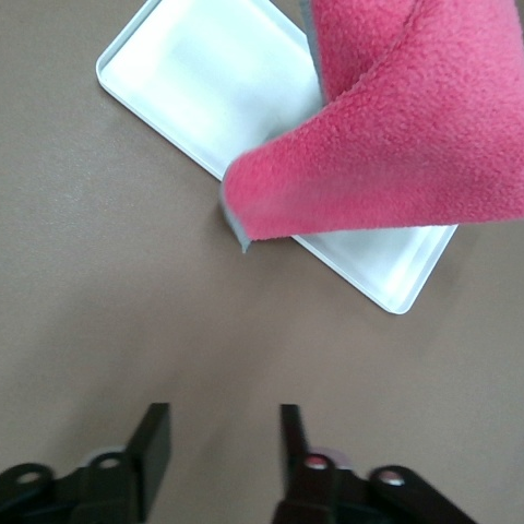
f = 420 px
Operator: lateral delta fingertips to the towel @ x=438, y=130
Robot: 7.1 cm to the right.
